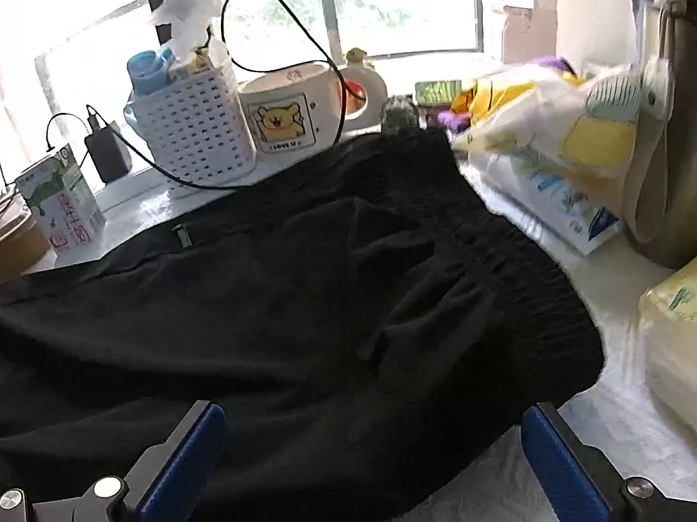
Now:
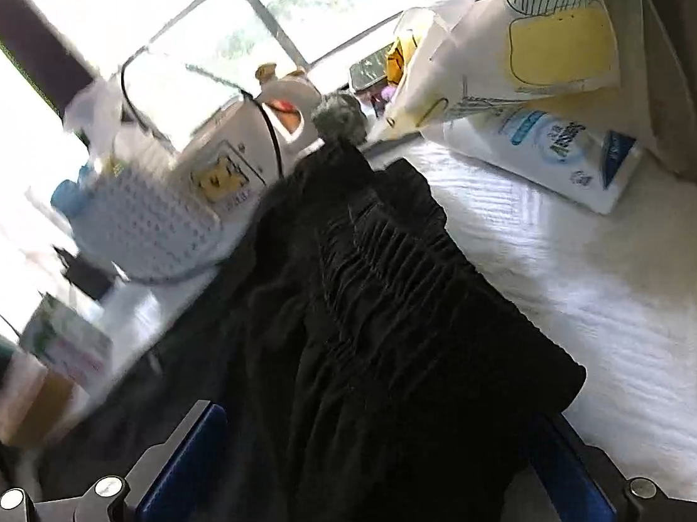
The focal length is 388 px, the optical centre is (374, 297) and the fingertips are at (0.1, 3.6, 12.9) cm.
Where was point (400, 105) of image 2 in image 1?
[482, 131]
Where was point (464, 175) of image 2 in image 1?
[492, 198]
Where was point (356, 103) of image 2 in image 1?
[417, 113]
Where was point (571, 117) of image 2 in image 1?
[580, 188]
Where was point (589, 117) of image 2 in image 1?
[593, 193]
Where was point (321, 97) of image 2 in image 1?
[391, 96]
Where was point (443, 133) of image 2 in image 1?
[487, 163]
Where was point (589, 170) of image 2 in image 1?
[583, 224]
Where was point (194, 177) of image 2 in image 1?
[262, 109]
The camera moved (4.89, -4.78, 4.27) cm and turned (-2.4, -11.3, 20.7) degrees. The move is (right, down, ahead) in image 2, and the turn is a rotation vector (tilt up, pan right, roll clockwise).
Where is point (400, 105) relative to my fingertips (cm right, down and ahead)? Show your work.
Same point in image 1: (482, 131)
Lens distortion: large, but it mostly cancels out here
Corrected for the turn = (482, 131) rotated by (2.4, 11.3, -20.7) degrees = (495, 56)
Disparity in x = 495 - 400 = 95 px
Pixels from centre = 495 - 374 = 121 px
Depth = (focal length * move right - pixels from centre * move ahead) / disparity = (388 * 4.89 - 121 * 4.27) / 95 = (1897.32 - 516.67) / 95 = 1380.65 / 95 = 14.5 cm
Right of the camera ≈ 1.1 cm
Down from the camera ≈ -7.9 cm
From the fingertips = (right, down, depth) - fingertips = (1.1, -7.9, 14.5) - (0.1, 3.6, 12.9) = (1.0, -11.5, 1.6) cm
Between the fingers? no
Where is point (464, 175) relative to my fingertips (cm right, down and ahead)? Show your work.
Same point in image 1: (492, 198)
Lens distortion: small
Corrected for the turn = (492, 198) rotated by (2.4, 11.3, -20.7) degrees = (531, 120)
Disparity in x = 531 - 464 = 67 px
Pixels from centre = 531 - 374 = 157 px
Depth = (focal length * move right - pixels from centre * move ahead) / disparity = (388 * 4.89 - 157 * 4.27) / 67 = (1897.32 - 670.39) / 67 = 1226.93 / 67 = 18.3 cm
Right of the camera ≈ 4.5 cm
Down from the camera ≈ -6.2 cm
From the fingertips = (right, down, depth) - fingertips = (4.5, -6.2, 18.3) - (0.1, 3.6, 12.9) = (4.4, -9.8, 5.4) cm
Between the fingers? no
